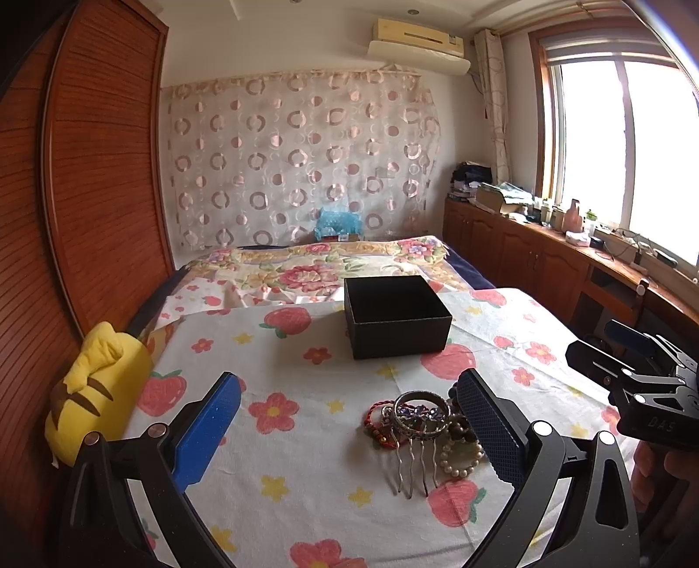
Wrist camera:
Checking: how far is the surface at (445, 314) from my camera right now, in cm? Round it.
34 cm
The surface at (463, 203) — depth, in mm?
1983 mm
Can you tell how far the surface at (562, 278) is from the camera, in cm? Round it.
111 cm
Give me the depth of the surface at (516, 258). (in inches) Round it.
58 in
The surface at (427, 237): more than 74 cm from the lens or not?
Yep
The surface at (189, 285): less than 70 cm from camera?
Nope
